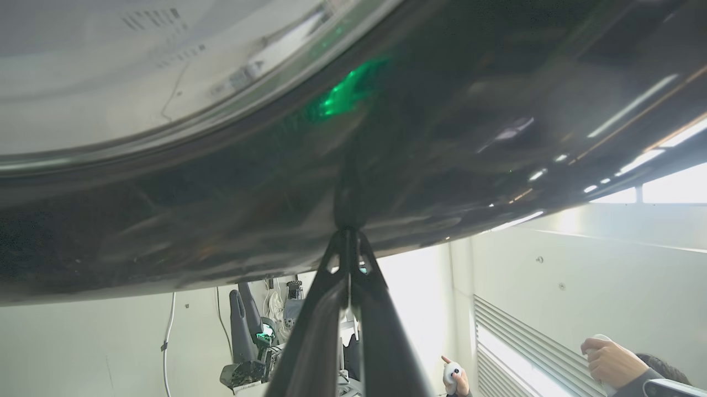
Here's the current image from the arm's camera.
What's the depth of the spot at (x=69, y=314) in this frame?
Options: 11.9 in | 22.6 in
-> 22.6 in
